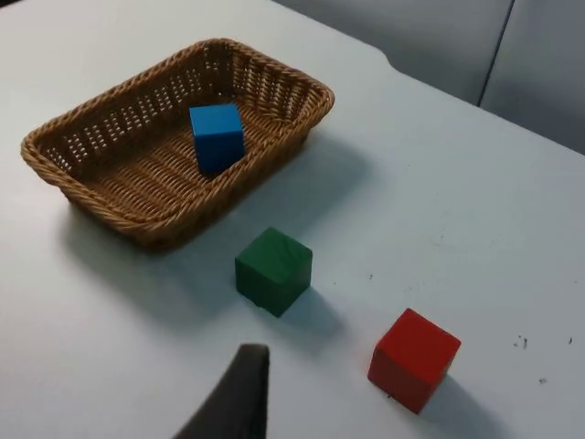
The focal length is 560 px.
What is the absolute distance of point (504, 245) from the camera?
0.57 m

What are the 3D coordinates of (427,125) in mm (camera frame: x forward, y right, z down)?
(700, 170, -138)

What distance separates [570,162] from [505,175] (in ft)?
0.29

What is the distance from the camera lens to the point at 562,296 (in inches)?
20.89

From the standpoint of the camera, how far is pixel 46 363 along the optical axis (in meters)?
0.46

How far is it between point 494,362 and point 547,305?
0.09m

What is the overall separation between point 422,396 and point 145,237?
0.26 meters

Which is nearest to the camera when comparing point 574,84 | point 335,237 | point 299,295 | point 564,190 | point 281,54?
point 299,295

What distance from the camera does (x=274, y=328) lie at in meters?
0.49

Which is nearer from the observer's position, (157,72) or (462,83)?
(157,72)

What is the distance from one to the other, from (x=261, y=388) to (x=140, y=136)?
23.08 inches

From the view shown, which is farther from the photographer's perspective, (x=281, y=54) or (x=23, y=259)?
(x=281, y=54)

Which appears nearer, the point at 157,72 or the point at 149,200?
the point at 149,200

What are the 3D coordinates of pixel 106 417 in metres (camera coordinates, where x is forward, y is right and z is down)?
(0.434, -0.143, 0.140)

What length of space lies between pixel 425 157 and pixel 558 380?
292 mm

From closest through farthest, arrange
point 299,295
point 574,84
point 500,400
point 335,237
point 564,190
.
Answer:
point 500,400
point 299,295
point 335,237
point 564,190
point 574,84

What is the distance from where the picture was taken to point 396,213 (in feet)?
1.95

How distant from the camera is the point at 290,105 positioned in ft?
2.17

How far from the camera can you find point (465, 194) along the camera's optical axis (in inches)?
24.38

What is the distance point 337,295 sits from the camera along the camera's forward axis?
519mm

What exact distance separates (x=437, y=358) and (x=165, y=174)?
0.35m

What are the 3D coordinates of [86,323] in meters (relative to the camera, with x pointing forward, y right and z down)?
(0.489, -0.179, 0.077)

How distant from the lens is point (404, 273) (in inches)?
21.29
